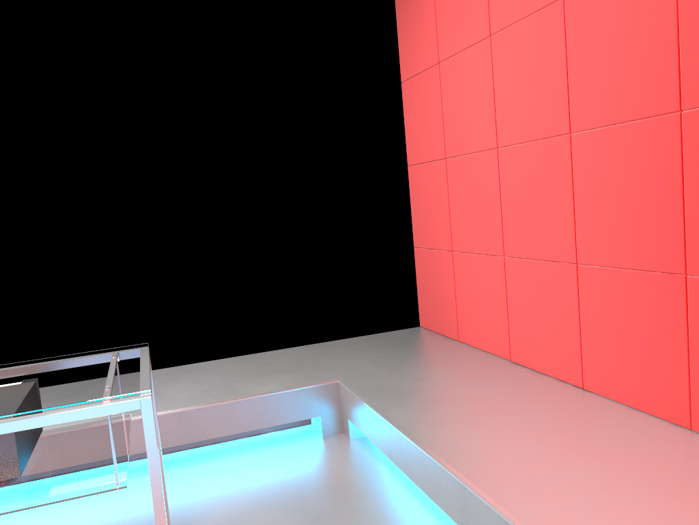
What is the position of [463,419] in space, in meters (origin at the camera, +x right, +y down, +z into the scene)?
(0.41, 0.57, 2.20)

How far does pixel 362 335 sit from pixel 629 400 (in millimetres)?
1777

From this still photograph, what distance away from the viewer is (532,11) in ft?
7.97

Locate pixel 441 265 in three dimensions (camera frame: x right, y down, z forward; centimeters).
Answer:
(52, 2, 343)

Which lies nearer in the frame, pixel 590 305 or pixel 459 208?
pixel 590 305

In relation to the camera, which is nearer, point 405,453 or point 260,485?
point 405,453

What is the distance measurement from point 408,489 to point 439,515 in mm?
221

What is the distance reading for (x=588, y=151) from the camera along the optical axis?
2221mm

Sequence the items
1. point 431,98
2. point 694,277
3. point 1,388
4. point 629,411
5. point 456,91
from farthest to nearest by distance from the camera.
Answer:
point 431,98, point 456,91, point 629,411, point 694,277, point 1,388

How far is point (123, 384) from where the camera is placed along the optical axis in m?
1.42

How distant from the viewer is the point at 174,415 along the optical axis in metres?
2.57

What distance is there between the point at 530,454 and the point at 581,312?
721mm

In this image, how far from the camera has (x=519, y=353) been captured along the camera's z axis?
2796 mm

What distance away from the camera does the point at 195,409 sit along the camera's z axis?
2597mm

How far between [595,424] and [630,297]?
45 cm

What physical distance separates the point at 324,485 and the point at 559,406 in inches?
36.7

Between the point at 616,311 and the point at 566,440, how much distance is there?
1.75 feet

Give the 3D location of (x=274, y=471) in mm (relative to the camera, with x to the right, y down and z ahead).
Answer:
(-309, 855, 2482)

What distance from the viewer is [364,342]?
11.5ft

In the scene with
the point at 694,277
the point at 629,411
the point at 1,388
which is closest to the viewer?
the point at 1,388

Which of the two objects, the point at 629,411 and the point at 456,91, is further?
the point at 456,91

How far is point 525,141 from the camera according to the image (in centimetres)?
257

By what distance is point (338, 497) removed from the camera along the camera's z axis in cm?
221
